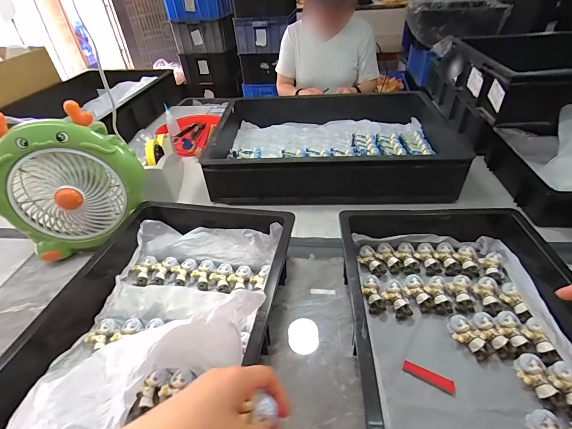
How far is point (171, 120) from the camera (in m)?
1.040
